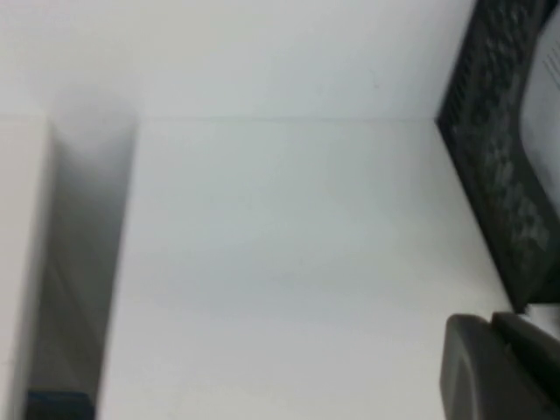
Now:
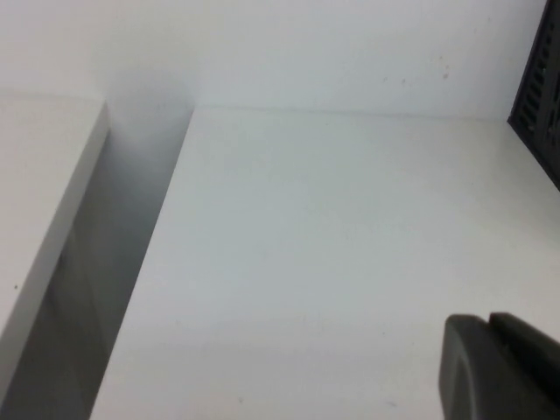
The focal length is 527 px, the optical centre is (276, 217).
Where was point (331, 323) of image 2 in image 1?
[269, 377]
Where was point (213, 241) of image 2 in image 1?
[171, 299]
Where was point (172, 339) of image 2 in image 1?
[142, 404]
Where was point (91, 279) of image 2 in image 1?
[65, 275]
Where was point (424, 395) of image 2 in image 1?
out of view
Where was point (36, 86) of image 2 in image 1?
out of view
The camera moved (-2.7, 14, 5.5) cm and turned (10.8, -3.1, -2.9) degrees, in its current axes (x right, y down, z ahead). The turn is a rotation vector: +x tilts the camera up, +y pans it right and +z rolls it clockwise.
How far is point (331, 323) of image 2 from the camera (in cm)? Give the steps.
Match in image 1: (269, 377)
Lens distortion: small
With the camera's turn undone = (269, 377) rotated by (-10.8, 3.1, 2.9) degrees = (287, 494)
Parallax in y = 494 - 323 = 171 px
Pixels from centre = 494 - 217 = 277 px
Depth = (focal length × move down - pixels from centre × move ahead) / parallax = (527 × 14 - 277 × 5.5) / 171 = (7378 - 1523.5) / 171 = 5854.5 / 171 = 34.2 cm
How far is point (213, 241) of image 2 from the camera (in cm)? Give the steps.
Match in image 1: (171, 299)
Lens distortion: small
With the camera's turn undone = (171, 299) rotated by (-10.8, 3.1, 2.9) degrees = (189, 399)
Parallax in y = 399 - 241 = 158 px
Pixels from centre = 399 - 217 = 182 px
Depth = (focal length × move down - pixels from centre × move ahead) / parallax = (527 × 14 - 182 × 5.5) / 158 = (7378 - 1001) / 158 = 6377 / 158 = 40.4 cm
